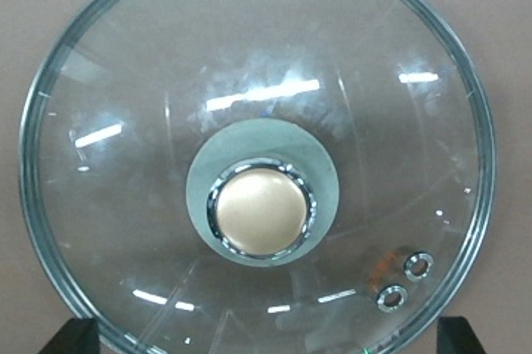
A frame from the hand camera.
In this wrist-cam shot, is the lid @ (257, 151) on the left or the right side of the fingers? left
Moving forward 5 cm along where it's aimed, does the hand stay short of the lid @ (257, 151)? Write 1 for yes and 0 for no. 1
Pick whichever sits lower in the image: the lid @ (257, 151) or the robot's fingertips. the robot's fingertips
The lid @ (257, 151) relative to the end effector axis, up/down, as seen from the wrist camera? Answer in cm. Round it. 4 up
